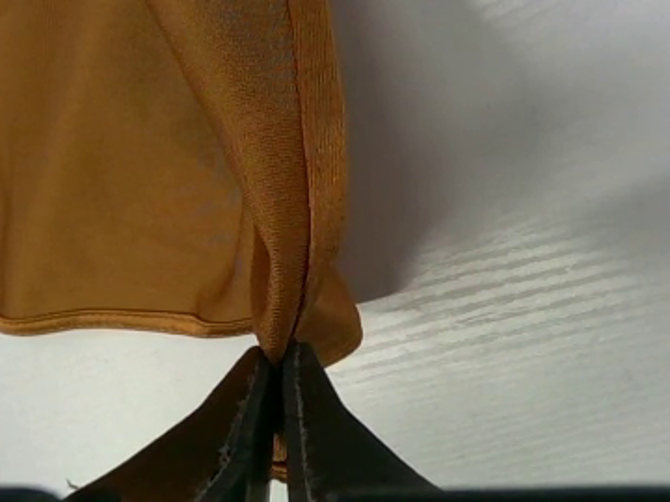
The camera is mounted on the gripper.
- line length the surface at (127, 82) to the surface at (97, 203) (centimeters): 5
- the surface at (486, 6) to the surface at (201, 279) straight line (centimeters): 13
- depth at the surface at (201, 279) (centimeters): 25
- depth to the surface at (585, 121) (centimeters): 19
- the surface at (97, 203) to the surface at (581, 469) depth separation (centimeters): 3
- measured distance the surface at (581, 469) to the surface at (585, 121) (centimeters): 10
